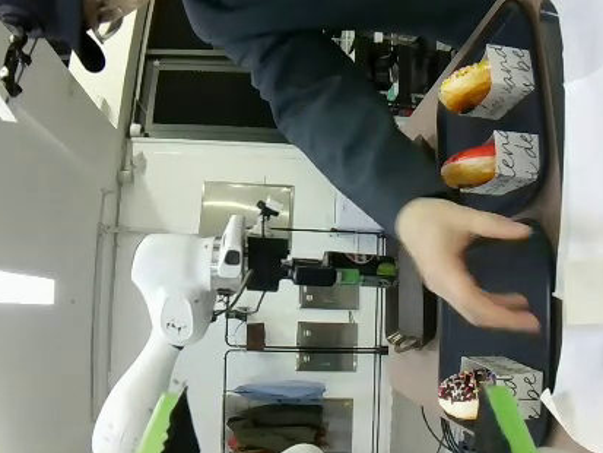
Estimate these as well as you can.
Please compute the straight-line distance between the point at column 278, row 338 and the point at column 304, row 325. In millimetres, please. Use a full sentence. Going straight from the point at column 278, row 338 to the point at column 304, row 325 covers 228 mm.
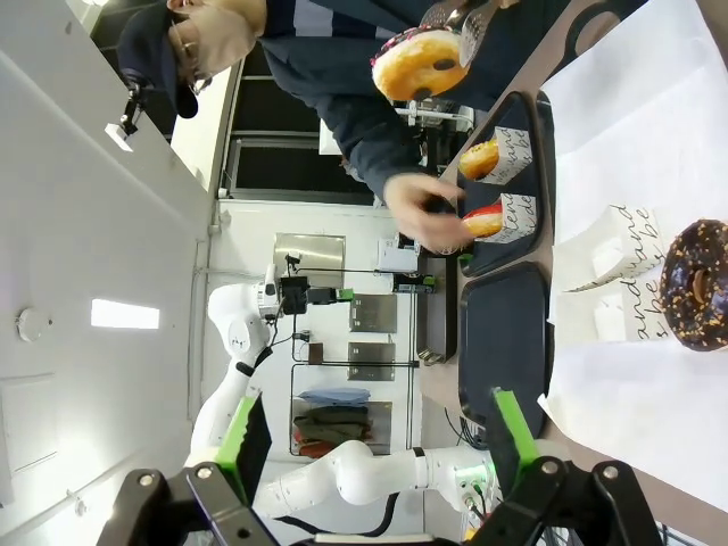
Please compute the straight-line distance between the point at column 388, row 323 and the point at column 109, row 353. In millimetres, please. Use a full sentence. Going straight from the point at column 388, row 323 to the point at column 109, row 353 covers 2583 mm.
